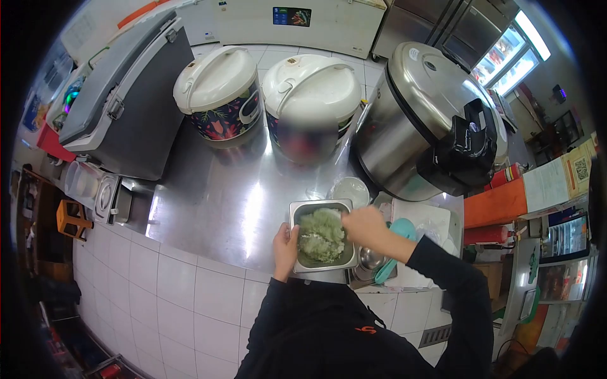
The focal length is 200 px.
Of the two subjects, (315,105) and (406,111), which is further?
(315,105)

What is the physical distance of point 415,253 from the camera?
0.985 ft

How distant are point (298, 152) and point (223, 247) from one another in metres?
0.358

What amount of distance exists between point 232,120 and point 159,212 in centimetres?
38.4

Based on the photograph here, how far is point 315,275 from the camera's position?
51.4 cm

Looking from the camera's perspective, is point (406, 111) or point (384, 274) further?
point (384, 274)

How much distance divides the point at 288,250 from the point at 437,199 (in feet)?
1.776

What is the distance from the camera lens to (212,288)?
1.149m

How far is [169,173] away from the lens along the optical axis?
535 millimetres

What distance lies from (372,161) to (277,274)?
401mm

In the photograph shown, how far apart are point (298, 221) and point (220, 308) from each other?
3.709 feet

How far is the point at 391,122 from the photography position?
0.432 m

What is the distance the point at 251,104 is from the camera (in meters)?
0.493

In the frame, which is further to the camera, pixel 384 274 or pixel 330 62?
pixel 384 274

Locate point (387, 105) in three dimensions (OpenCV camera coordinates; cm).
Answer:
(19.2, -22.6, 40.0)

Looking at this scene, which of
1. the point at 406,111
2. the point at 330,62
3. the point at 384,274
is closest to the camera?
the point at 406,111

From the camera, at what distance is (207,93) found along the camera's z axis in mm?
422

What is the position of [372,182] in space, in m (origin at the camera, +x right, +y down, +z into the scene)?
(0.198, -0.052, 0.572)

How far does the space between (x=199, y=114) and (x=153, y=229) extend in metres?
0.402

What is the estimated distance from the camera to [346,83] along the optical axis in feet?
1.327

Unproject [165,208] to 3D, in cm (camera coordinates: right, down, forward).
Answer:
(-46.3, 2.8, 50.9)

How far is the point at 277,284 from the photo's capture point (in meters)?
0.386

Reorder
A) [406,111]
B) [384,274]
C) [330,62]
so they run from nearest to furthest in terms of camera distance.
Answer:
1. [406,111]
2. [330,62]
3. [384,274]
